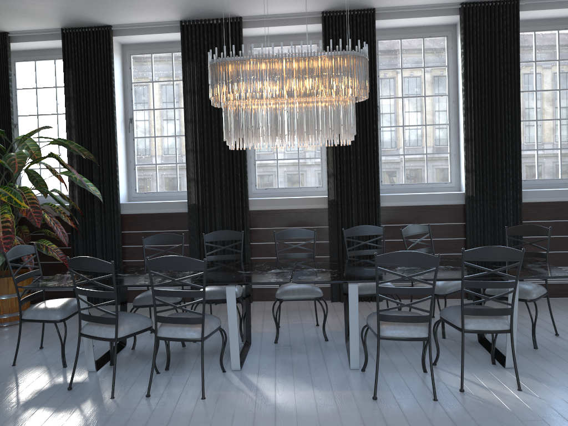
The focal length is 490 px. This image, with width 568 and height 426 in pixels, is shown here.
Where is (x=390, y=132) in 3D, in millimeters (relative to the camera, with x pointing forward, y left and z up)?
(5960, -1288, 733)

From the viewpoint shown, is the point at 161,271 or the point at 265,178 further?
the point at 265,178

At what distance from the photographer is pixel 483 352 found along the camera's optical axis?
3903mm

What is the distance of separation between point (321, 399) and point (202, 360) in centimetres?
82

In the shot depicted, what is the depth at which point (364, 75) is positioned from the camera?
12.2ft

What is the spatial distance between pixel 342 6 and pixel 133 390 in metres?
4.30

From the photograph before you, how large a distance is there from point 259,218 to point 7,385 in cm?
300

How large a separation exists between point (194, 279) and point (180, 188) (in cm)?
266

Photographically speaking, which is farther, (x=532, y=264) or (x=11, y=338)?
(x=11, y=338)

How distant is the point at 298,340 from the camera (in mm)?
4342

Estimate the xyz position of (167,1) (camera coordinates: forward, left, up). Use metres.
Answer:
(5.09, 1.21, 1.98)

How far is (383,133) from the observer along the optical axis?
235 inches

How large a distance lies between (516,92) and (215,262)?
3870 mm

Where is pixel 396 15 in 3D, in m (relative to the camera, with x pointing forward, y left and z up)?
(5.56, -1.27, 2.01)

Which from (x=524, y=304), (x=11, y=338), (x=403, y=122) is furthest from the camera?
(x=403, y=122)

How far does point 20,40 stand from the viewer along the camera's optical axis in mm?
5959

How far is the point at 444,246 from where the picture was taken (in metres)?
5.59

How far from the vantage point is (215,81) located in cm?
378

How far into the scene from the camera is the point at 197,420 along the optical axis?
2.95 metres

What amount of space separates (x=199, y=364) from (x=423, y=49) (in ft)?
14.2

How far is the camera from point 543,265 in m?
3.77

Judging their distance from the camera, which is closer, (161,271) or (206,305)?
(161,271)

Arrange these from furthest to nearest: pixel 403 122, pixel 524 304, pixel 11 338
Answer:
pixel 403 122 → pixel 524 304 → pixel 11 338
